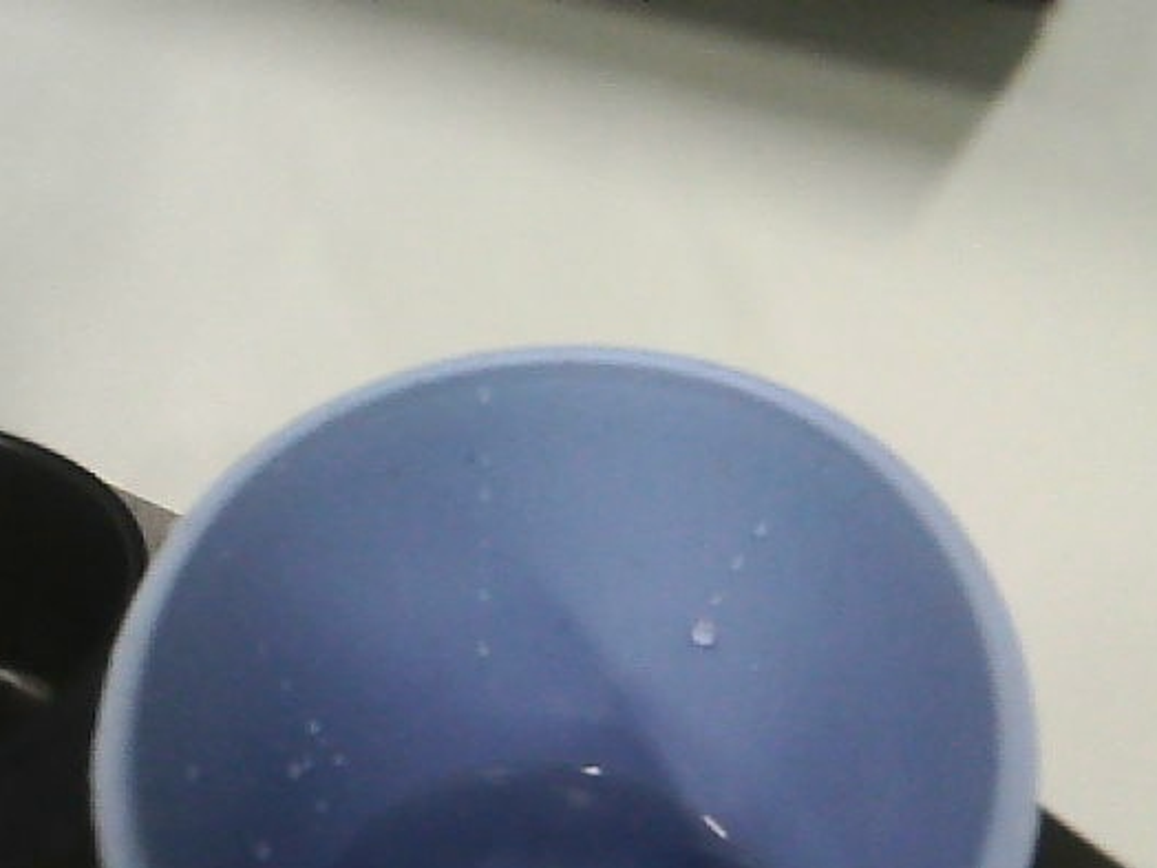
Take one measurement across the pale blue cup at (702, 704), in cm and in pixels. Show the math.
Actual span ≈ 7.7 cm
Endpoints: (104, 704), (1027, 704)
Span in the image = 1027 − 104 = 923 px
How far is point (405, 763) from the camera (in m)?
0.102
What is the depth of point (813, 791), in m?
0.118
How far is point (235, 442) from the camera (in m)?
0.539
